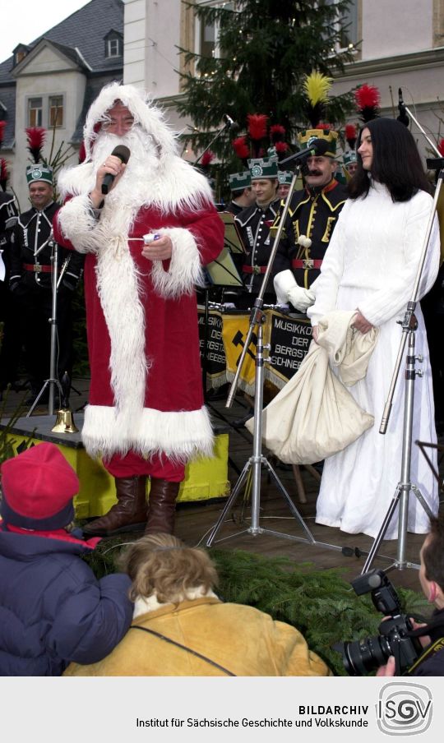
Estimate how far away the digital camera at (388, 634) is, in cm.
226.0
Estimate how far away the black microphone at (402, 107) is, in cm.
594.1
